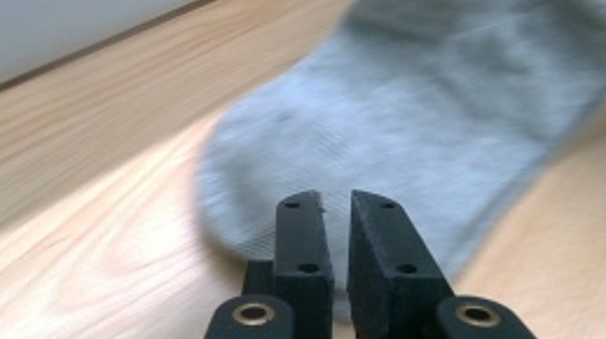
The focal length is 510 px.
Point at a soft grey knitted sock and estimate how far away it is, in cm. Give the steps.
Position in the image: (480, 50)
Endpoints: (351, 12), (517, 193)
Span in the image = sqrt((517 - 351)^2 + (193 - 12)^2) = 246 px
Real span ≈ 8.2 cm
Depth = focal length * real span / span in the image = 510 * 8.2 / 246 = 17.0 cm
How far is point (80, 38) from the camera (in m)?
0.156
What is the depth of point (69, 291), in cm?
11.9
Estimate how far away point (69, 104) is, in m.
0.151
